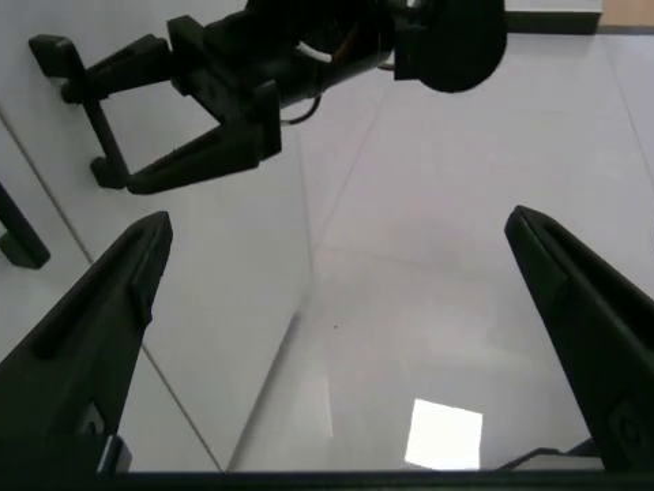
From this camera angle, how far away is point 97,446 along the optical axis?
65 millimetres

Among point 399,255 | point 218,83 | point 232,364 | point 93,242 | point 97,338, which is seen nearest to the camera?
point 97,338

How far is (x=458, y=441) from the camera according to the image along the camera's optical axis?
741 mm

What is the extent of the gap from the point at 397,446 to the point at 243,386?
0.976 feet

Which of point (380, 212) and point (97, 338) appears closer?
point (97, 338)

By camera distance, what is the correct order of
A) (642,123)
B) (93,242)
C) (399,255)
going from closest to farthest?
(93,242)
(399,255)
(642,123)

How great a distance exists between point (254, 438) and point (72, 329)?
0.738 meters

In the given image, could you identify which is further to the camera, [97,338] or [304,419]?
[304,419]

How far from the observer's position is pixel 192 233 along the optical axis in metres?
0.451

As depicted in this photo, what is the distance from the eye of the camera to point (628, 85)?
151.1 cm

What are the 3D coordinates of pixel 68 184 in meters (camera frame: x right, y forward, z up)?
(-0.178, 0.299, 0.042)

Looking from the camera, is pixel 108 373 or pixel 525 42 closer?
pixel 108 373

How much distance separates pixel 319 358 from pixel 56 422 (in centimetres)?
81.7

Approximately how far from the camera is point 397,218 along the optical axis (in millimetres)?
1106

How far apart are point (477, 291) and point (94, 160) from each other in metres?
0.812

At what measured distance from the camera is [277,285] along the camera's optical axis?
2.289ft

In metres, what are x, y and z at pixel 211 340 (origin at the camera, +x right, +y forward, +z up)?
(-0.135, 0.513, -0.110)

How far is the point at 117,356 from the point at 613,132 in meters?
1.569

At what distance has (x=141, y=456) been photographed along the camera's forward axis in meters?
0.415

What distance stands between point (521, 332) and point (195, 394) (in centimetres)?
65.0

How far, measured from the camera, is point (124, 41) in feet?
1.090

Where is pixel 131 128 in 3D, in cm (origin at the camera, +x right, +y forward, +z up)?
(-15.6, 35.0, 9.3)

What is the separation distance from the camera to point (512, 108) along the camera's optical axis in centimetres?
143.1
